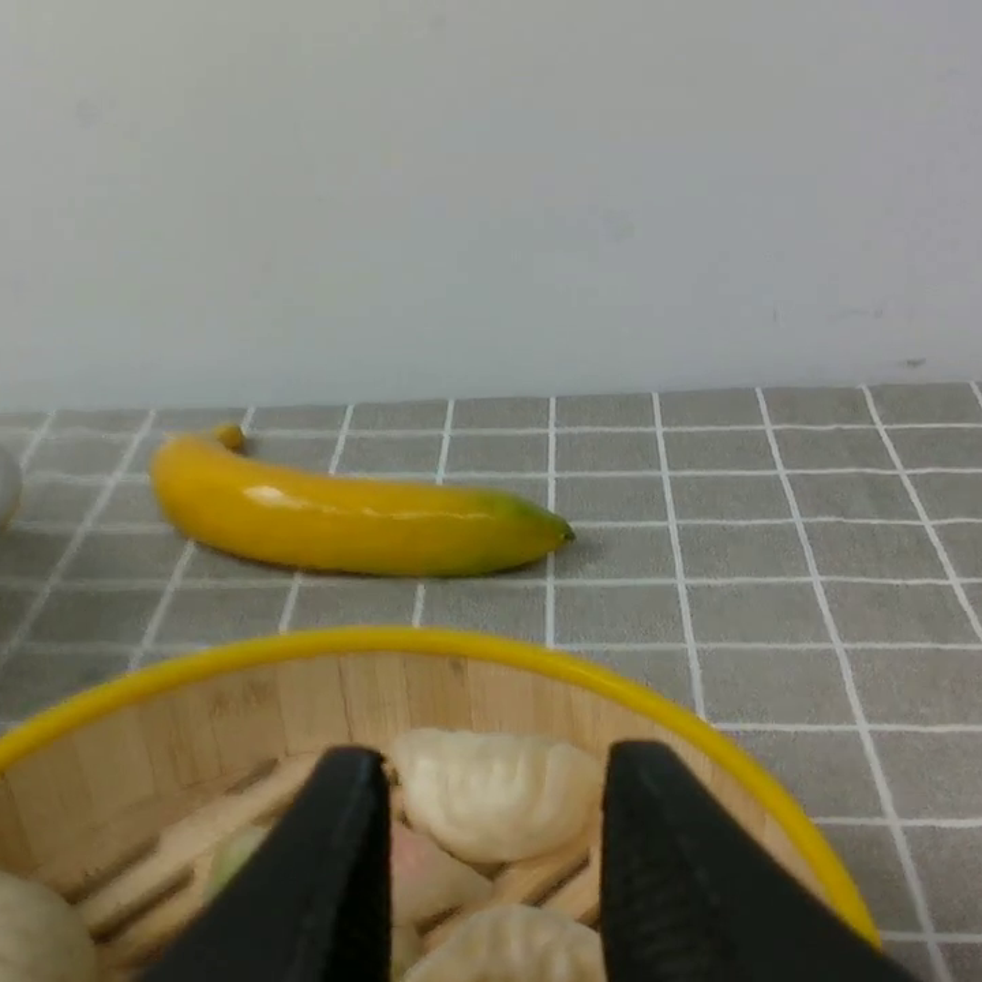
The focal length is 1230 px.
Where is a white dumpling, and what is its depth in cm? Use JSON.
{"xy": [499, 789], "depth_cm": 30.5}
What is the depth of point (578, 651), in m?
0.40
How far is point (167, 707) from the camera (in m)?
0.32
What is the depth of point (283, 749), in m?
0.35
